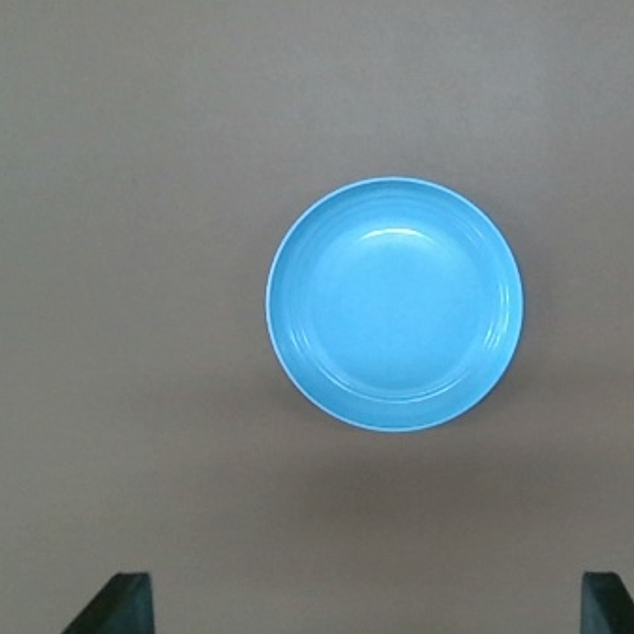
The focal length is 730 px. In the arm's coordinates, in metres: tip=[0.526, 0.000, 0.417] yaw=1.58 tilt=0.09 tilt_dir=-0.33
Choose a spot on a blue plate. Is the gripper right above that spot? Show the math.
Blue plate: at (394, 286)
Where the gripper would land: (417, 302)
Gap right in the image ≈ -0.017 m
Gap up in the image ≈ 0.013 m
Image right, in the arm's axes = (cos(yaw), sin(yaw)) = (cos(1.58), sin(1.58)) = (-0.009, 1.000)
Image up, in the arm's axes = (-sin(yaw), cos(yaw)) = (-1.000, -0.009)
Move = gap right × image right + gap up × image up = -0.017 × (-0.009, 1.000) + 0.013 × (-1.000, -0.009) = (-0.013, -0.017) m
Goal = tip + move = (0.526, 0.000) + (-0.013, -0.017) = (0.513, -0.017) m
Distance to move = √((-0.013)² + (-0.017)²) = 0.021 m
Lined up (within 0.02 m)? 0.021 ≥ 0.02, so no
